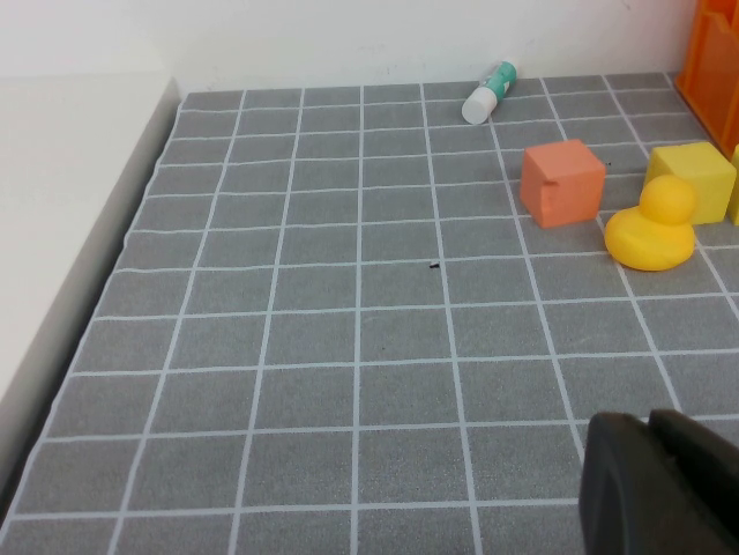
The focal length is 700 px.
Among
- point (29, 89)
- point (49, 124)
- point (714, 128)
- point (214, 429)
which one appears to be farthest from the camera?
point (29, 89)

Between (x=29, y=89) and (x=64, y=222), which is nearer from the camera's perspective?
(x=64, y=222)

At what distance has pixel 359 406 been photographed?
32.4 cm

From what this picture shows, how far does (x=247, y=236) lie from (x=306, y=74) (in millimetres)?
210

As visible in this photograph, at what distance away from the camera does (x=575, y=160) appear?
0.406 metres

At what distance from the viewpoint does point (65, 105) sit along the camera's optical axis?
1.839 ft

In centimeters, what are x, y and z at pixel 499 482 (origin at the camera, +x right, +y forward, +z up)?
(5.5, 28.9, -8.1)

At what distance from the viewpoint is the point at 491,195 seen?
1.464ft

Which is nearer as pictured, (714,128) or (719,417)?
(719,417)

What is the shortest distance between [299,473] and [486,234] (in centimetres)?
19.1

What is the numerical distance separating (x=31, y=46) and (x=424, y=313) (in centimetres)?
43.0

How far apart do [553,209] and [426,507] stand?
20.3cm

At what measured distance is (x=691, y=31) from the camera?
21.47 inches

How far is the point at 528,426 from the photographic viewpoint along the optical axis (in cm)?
30.9

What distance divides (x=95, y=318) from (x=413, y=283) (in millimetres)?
175

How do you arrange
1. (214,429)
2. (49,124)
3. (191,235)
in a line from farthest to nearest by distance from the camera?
(49,124) → (191,235) → (214,429)

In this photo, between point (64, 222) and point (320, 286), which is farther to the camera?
point (64, 222)

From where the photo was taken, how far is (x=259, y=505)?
288mm

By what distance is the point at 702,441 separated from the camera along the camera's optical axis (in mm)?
98

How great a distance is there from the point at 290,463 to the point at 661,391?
17.1 centimetres

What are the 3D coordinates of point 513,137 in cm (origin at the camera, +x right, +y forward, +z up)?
(10.6, 50.1, 10.7)

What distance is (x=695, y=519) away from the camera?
0.259ft

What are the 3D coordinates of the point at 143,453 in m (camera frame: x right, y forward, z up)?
(-0.098, 0.311, -0.074)
